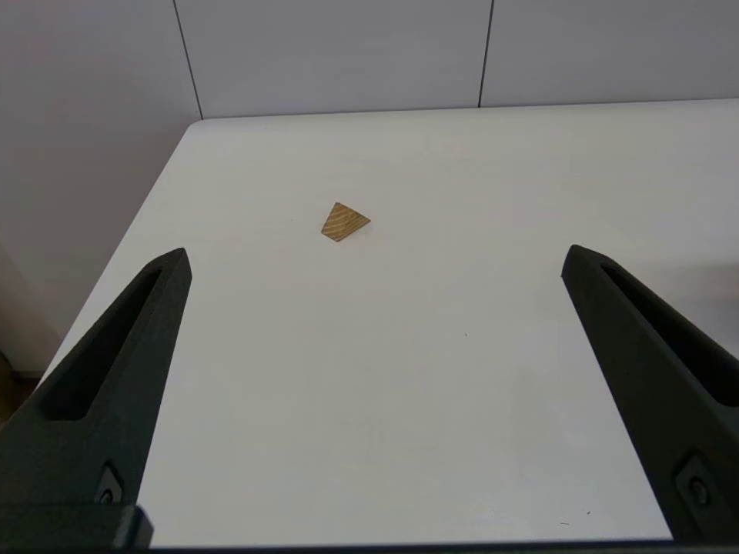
- front-most of the triangle at (344, 221), the spot at (174, 115): triangle at (344, 221)
- measured depth of the spot at (402, 42) (millimeters): 655
- 3D dist the spot at (268, 495) to the spot at (174, 115) (millimeters): 592
- the spot at (676, 395)–the triangle at (344, 221) distance (millimeters): 433
- estimated depth of the spot at (494, 65) (millimeters): 682
- the spot at (676, 395) distance from viewpoint (millimeters): 84
